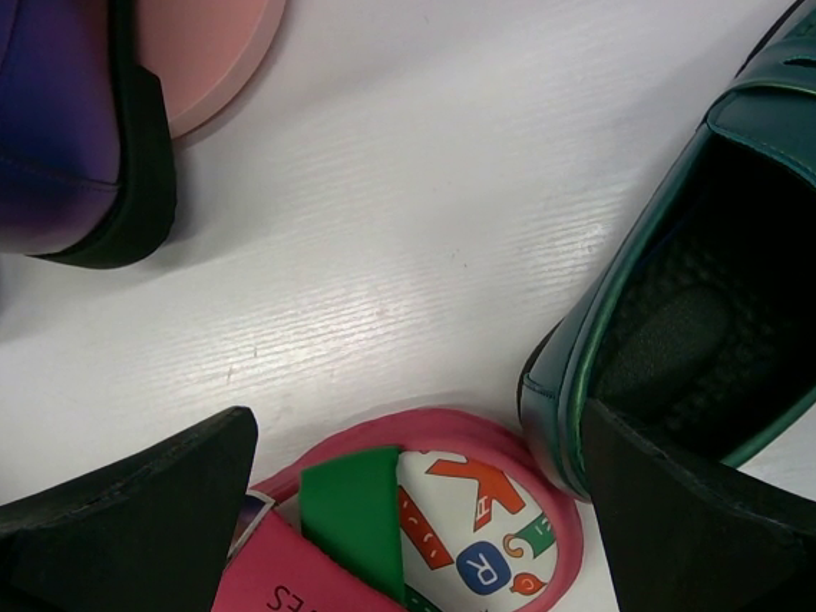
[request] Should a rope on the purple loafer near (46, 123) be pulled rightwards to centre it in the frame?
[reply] yes
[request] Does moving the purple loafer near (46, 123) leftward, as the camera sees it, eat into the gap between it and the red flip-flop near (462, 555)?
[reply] no
